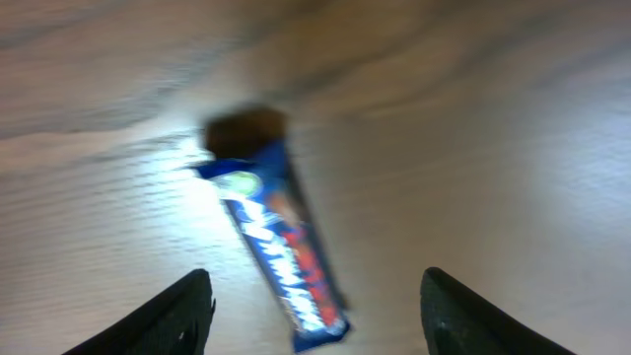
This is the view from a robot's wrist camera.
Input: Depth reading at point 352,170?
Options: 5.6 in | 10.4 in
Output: 5.6 in
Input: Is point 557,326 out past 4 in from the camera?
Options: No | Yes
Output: Yes
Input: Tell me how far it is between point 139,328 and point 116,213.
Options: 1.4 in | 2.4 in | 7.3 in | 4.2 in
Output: 4.2 in
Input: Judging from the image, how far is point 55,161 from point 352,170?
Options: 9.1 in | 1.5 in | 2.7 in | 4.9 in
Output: 4.9 in
